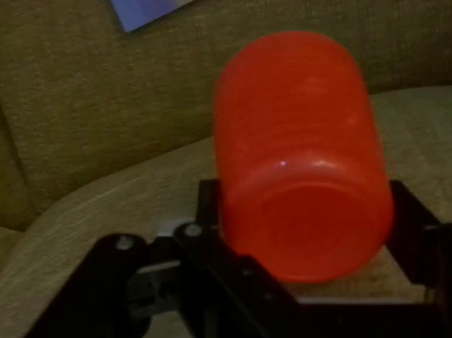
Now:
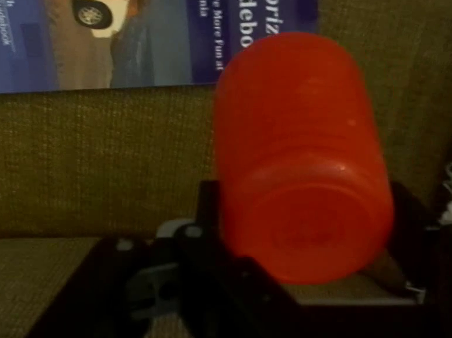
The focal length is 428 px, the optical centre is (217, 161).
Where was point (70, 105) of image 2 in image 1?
[189, 19]
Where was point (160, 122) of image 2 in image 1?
[263, 5]
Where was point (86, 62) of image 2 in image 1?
out of view
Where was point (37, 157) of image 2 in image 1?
[176, 74]
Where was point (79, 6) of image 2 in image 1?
out of view
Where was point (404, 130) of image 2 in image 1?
out of view
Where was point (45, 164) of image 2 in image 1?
[184, 77]
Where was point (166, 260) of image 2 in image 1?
on the gripper
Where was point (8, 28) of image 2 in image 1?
out of view
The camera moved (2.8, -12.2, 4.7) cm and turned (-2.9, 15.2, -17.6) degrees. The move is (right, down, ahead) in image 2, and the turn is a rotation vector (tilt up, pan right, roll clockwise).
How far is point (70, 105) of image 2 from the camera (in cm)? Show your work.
Same point in image 1: (189, 19)
Lens distortion: small
Without the rotation = (189, 19) rotated by (2.9, -15.2, 17.6) degrees = (122, -31)
Parallax in y = -31 - 105 = -136 px
Pixels from centre = -31 - 161 = -192 px
Depth = (focal length · move down - pixels from centre · move ahead) / parallax = (428 · (-12.2) - (-192) · 4.7) / (-136) = (-5221.6 - (-902.4)) / (-136) = -4319.2 / (-136) = 31.8 cm
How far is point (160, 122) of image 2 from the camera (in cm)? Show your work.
Same point in image 1: (263, 5)
Lens distortion: small
Without the rotation = (263, 5) rotated by (2.9, -15.2, 17.6) degrees = (200, -14)
Parallax in y = -14 - 122 = -136 px
Pixels from centre = -14 - 161 = -175 px
Depth = (focal length · move down - pixels from centre · move ahead) / parallax = (428 · (-12.2) - (-175) · 4.7) / (-136) = (-5221.6 - (-822.5)) / (-136) = -4399.1 / (-136) = 32.3 cm
